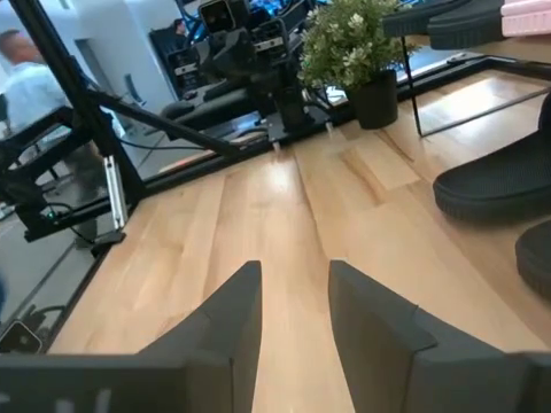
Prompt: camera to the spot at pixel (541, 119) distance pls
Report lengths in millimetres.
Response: The camera is 392 millimetres from the spot at pixel (541, 119).

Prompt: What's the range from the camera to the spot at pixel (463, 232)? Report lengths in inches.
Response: About 14 inches.

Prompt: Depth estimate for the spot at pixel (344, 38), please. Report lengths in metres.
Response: Looks like 0.56 metres.

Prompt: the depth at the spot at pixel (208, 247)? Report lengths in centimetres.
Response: Depth: 49 centimetres.

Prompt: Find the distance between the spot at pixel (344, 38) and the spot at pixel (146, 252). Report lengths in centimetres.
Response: 43 centimetres or so.

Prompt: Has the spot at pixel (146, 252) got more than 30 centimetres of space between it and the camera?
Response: yep

